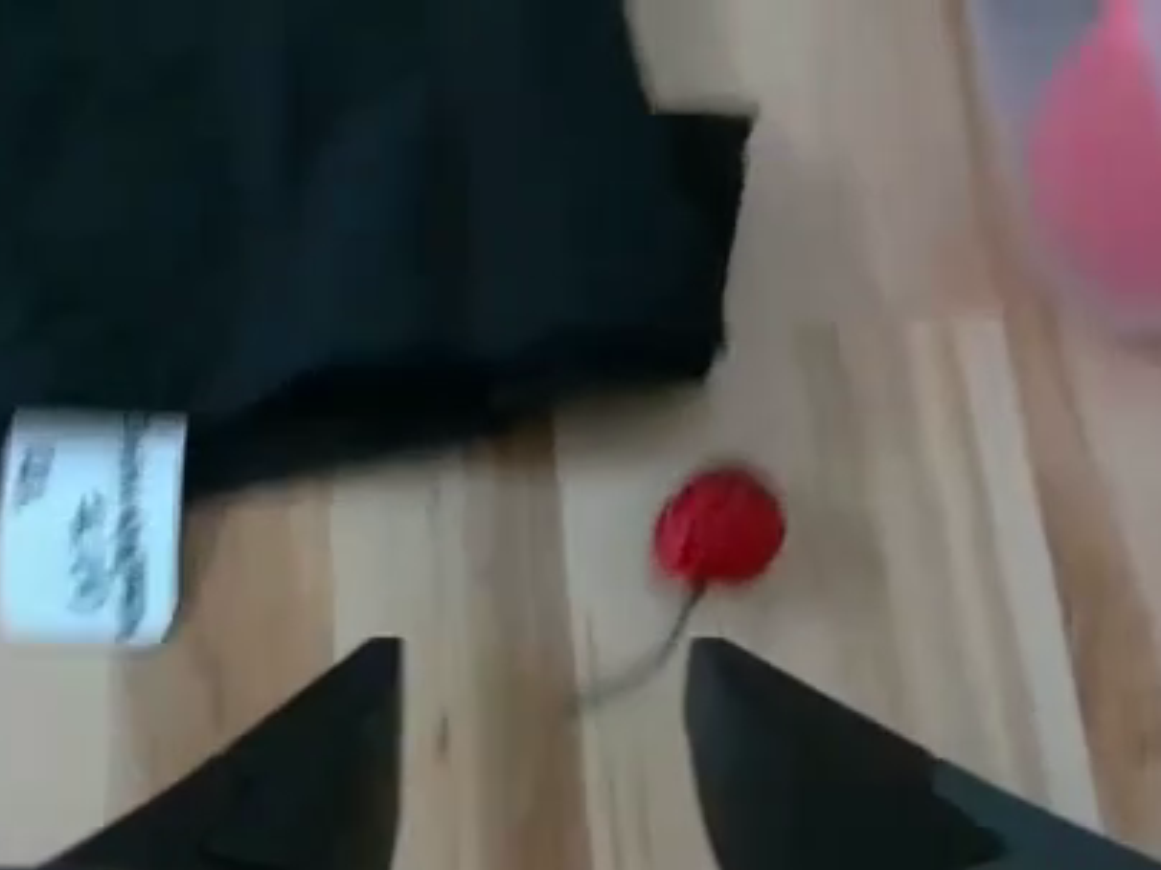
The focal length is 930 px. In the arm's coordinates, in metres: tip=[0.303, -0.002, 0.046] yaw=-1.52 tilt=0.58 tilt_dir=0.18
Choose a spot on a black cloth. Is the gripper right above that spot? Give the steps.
Black cloth: pixel (334, 225)
Spot straight below the gripper: (562, 705)
Error right in the picture ≈ -0.041 m
Error up in the picture ≈ 0.089 m
Picture right, in the arm's axes = (cos(yaw), sin(yaw)) = (cos(-1.52), sin(-1.52)) = (0.051, -0.999)
Picture up, in the arm's axes = (-sin(yaw), cos(yaw)) = (0.999, 0.051)
Move = error right × picture right + error up × picture up = -0.041 × (0.051, -0.999) + 0.089 × (0.999, 0.051) = (0.087, 0.045) m
New position = tip + move = (0.303, -0.002) + (0.087, 0.045) = (0.390, 0.043) m
Distance to move = √(0.087² + 0.045²) = 0.098 m
Lined up (within 0.02 m)? 0.098 ≥ 0.02, so no
